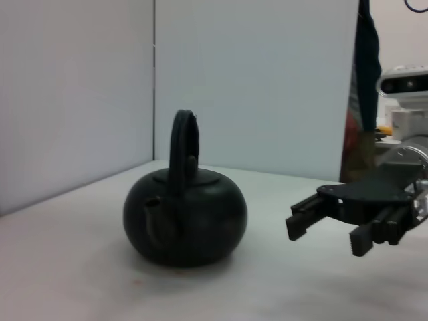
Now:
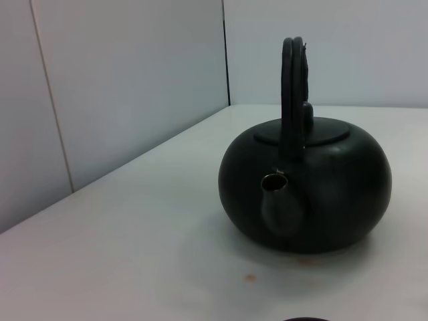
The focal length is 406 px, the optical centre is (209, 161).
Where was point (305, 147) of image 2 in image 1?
[184, 186]
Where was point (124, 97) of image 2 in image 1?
[56, 142]
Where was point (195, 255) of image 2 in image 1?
[97, 267]
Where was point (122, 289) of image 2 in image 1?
[32, 287]
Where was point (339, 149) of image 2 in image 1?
[209, 190]
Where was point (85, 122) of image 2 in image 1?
[19, 159]
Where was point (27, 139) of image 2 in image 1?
out of view
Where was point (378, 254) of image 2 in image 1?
[234, 270]
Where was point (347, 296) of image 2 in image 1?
[203, 294]
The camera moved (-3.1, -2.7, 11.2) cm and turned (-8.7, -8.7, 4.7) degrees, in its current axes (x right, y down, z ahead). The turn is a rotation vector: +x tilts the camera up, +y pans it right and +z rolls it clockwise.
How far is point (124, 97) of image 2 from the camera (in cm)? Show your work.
Match in image 1: (56, 142)
Lens distortion: small
Without the rotation = (56, 142) rotated by (8.7, 8.7, -4.7) degrees = (118, 91)
Parallax in x = 118 - 124 = -6 px, too small to triangulate
Depth by eye: about 54.4 cm
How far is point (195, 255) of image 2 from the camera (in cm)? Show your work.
Match in image 1: (97, 267)
Lens distortion: small
Without the rotation = (97, 267) rotated by (8.7, 8.7, -4.7) degrees = (169, 207)
Parallax in y = 207 - 255 = -48 px
Pixels from centre = 207 - 161 = 46 px
Depth = (focal length * move down - pixels from centre * move ahead) / parallax = (406 * (-2.7) - 46 * 11.2) / (-48) = (-1096.2 - 515.2) / (-48) = -1611.4 / (-48) = 33.6 cm
